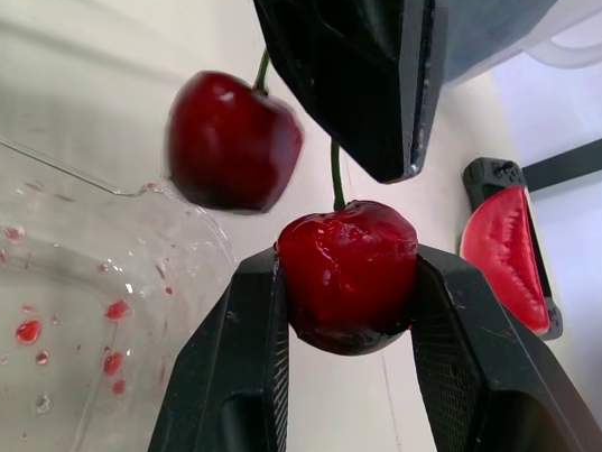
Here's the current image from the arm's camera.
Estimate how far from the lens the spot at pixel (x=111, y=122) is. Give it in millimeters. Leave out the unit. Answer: 235
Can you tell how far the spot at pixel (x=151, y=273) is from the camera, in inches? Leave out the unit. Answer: 8.7
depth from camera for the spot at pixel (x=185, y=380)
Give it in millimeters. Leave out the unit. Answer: 63
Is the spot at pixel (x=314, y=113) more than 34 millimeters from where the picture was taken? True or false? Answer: True
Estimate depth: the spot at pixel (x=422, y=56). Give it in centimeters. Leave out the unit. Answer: 7.0
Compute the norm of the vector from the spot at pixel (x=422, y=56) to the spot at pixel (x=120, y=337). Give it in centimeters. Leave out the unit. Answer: 19.0
